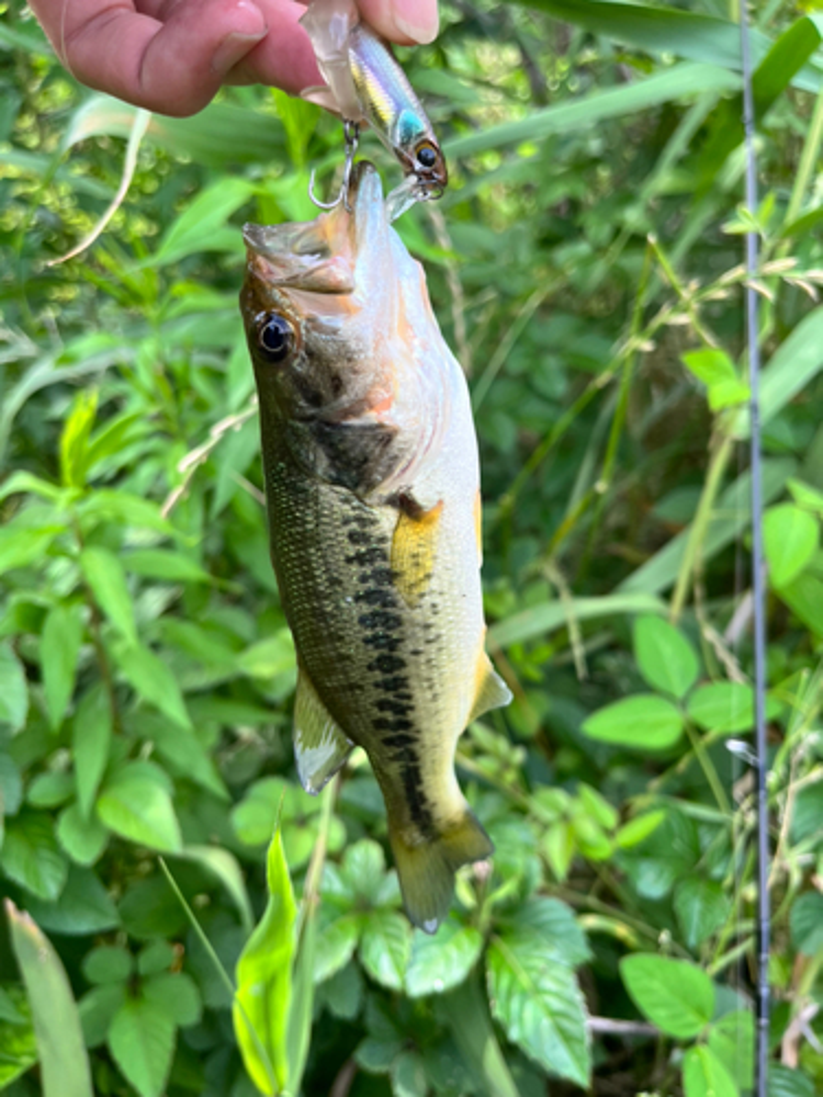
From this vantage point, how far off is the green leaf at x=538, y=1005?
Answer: roughly 41.9 cm
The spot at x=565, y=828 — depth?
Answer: roughly 47.4 cm
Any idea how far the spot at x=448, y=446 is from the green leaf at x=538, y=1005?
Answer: roughly 20.7 cm
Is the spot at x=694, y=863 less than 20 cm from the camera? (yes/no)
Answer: no
